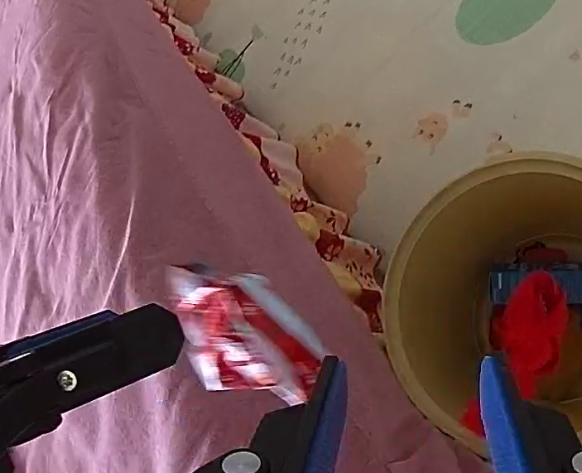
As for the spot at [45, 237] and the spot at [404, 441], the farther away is the spot at [45, 237].
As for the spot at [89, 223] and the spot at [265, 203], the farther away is the spot at [265, 203].
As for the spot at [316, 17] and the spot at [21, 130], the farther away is the spot at [316, 17].
